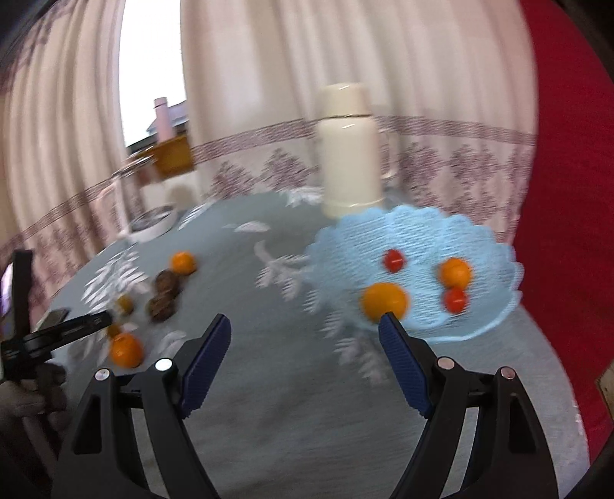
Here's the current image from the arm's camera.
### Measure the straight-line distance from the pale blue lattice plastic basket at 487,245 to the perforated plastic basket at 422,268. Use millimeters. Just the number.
89

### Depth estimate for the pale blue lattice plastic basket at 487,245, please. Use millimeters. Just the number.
210

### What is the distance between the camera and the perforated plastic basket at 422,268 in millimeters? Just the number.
264

